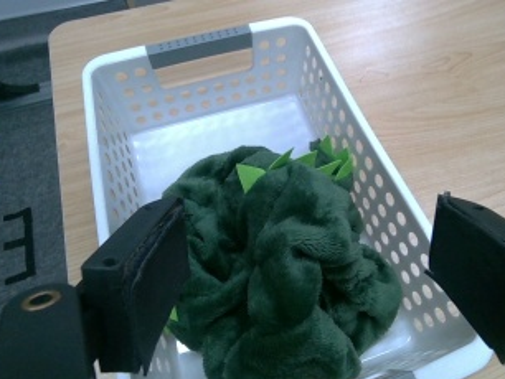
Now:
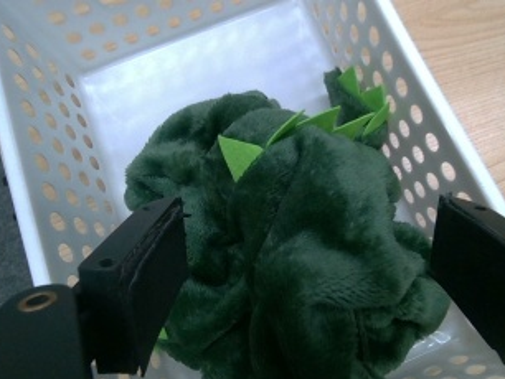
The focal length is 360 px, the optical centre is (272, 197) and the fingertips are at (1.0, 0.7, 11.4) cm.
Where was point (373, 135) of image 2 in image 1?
[342, 181]
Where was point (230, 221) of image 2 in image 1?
[238, 221]
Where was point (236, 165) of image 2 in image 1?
[247, 181]
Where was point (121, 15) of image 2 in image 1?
[171, 96]
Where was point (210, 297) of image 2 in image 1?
[216, 283]
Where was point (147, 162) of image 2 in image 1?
[179, 187]
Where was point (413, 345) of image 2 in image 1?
[372, 344]
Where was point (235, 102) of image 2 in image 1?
[247, 150]
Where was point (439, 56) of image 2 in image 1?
[393, 140]
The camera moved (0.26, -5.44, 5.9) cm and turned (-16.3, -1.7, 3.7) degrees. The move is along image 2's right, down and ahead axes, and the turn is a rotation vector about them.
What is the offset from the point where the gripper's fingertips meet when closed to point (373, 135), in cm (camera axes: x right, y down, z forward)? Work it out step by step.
Same point in image 1: (342, 181)
Lens distortion: small
With the camera's turn undone = (342, 181) rotated by (16.3, 1.7, -3.7) degrees = (353, 68)
Parallax in y = 68 - 135 = -67 px
Pixels from centre = 68 - 197 = -129 px
Depth = (focal length * move down - pixels from centre * move ahead) / parallax = (360 * (-5.44) - (-129) * 5.9) / (-67) = (-1958.4 - (-761.1)) / (-67) = -1197.3 / (-67) = 17.9 cm
Right of the camera = (x - centre x) * depth / focal length = (373 - 272) * 17.9 / 360 = 5.0 cm
Down from the camera = (y - centre y) * depth / focal length = (135 - 197) * 17.9 / 360 = -3.1 cm
Offset = (right, down, depth) - fingertips = (5.0, -3.1, 17.9) - (1.0, 0.7, 11.4) = (4.0, -3.8, 6.5) cm
Would closing now pinch that exact spot? no
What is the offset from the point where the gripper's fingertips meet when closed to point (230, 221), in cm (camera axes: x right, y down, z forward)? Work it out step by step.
Same point in image 1: (238, 221)
Lens distortion: small
With the camera's turn undone = (238, 221) rotated by (16.3, 1.7, -3.7) degrees = (246, 119)
Parallax in y = 119 - 221 = -102 px
Pixels from centre = 119 - 197 = -78 px
Depth = (focal length * move down - pixels from centre * move ahead) / parallax = (360 * (-5.44) - (-78) * 5.9) / (-102) = (-1958.4 - (-460.2)) / (-102) = -1498.2 / (-102) = 14.7 cm
Right of the camera = (x - centre x) * depth / focal length = (230 - 272) * 14.7 / 360 = -1.7 cm
Down from the camera = (y - centre y) * depth / focal length = (221 - 197) * 14.7 / 360 = 1.0 cm
Offset = (right, down, depth) - fingertips = (-1.7, 1.0, 14.7) - (1.0, 0.7, 11.4) = (-2.7, 0.3, 3.3) cm
Would closing now pinch that exact spot? no
